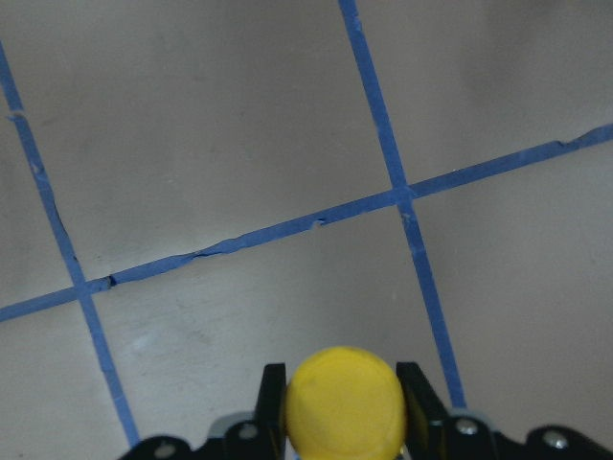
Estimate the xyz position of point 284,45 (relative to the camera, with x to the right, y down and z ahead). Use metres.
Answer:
(-0.015, -0.121, 0.292)

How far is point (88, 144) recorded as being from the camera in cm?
31.0

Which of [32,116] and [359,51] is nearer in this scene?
[359,51]

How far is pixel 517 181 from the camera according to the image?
0.955 feet

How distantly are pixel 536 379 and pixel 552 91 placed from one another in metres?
0.192

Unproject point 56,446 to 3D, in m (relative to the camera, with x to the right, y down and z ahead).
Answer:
(-0.194, 0.166, 0.341)

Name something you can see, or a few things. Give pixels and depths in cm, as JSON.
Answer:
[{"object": "cap", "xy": [344, 403], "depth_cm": 13.6}]

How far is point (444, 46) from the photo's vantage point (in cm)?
28.4

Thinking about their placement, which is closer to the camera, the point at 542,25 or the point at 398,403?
the point at 398,403

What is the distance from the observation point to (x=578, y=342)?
30.1cm

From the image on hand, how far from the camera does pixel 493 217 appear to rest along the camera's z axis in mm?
295

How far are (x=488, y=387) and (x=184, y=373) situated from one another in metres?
0.216

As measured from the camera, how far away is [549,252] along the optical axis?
0.969 feet

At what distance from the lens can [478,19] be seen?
11.06 inches

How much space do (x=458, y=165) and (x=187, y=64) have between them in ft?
0.630

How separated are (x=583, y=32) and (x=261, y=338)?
29.1cm

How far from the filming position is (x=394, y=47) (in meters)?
0.287
